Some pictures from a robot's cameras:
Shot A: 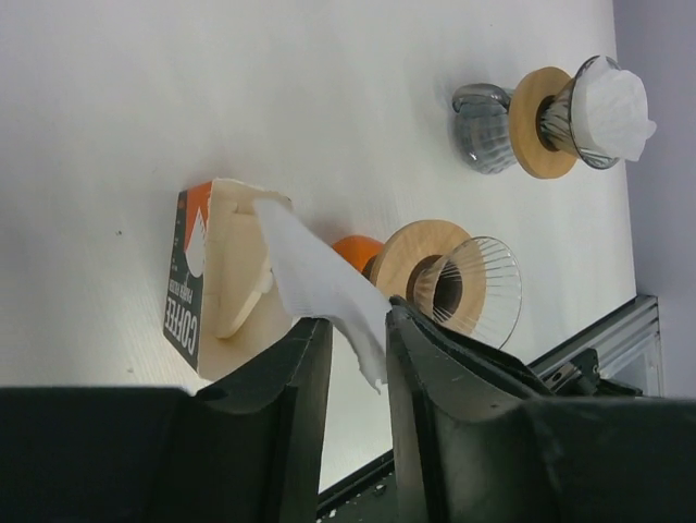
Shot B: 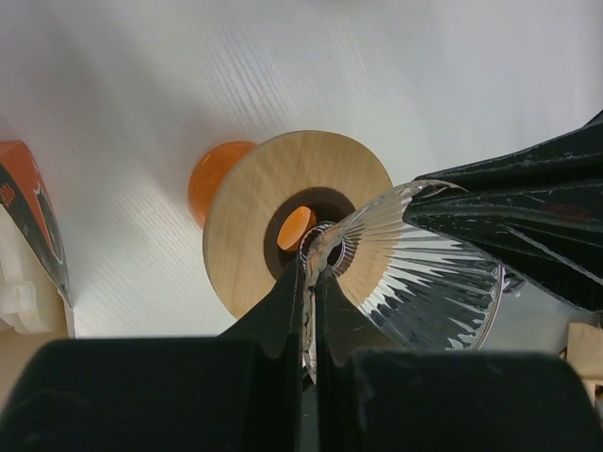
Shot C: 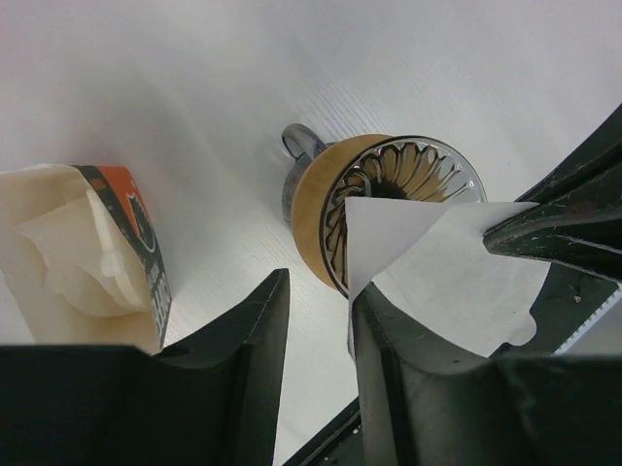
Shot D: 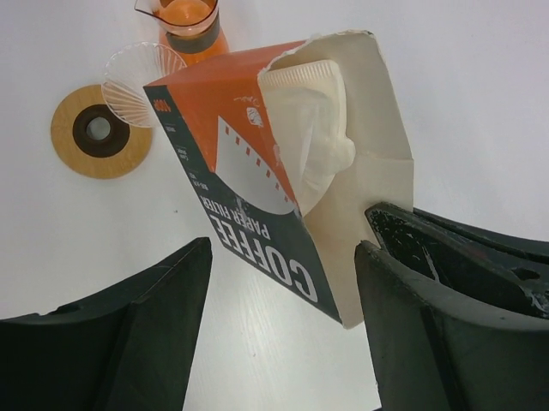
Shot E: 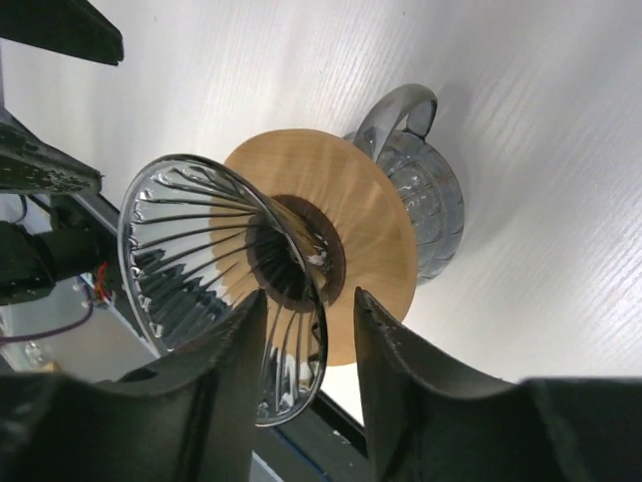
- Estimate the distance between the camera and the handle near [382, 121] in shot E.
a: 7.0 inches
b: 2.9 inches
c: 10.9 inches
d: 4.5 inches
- a: 7.0 inches
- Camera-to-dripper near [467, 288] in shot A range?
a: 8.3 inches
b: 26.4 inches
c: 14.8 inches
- c: 14.8 inches
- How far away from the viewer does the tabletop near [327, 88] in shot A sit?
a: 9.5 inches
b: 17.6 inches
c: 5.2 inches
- b: 17.6 inches
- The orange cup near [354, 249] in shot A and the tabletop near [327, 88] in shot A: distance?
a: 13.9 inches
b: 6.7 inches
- b: 6.7 inches
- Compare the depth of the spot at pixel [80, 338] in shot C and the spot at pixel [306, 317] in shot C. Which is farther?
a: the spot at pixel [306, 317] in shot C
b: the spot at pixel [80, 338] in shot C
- a: the spot at pixel [306, 317] in shot C
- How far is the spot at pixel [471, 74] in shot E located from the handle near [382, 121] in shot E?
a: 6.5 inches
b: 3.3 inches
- b: 3.3 inches
